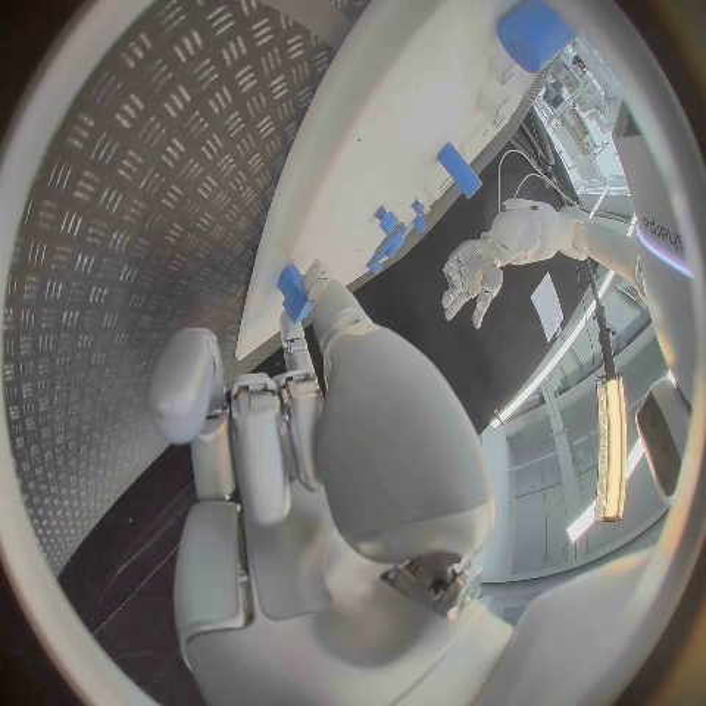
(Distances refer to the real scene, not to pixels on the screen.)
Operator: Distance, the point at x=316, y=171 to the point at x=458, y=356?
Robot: 1163 mm
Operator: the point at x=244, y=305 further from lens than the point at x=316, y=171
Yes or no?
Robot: yes
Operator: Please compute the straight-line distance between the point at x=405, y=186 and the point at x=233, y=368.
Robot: 210 mm
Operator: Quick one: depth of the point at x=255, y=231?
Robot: 84 mm
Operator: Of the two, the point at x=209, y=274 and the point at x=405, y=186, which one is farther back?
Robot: the point at x=405, y=186
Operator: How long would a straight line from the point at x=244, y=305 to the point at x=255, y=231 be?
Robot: 53 mm
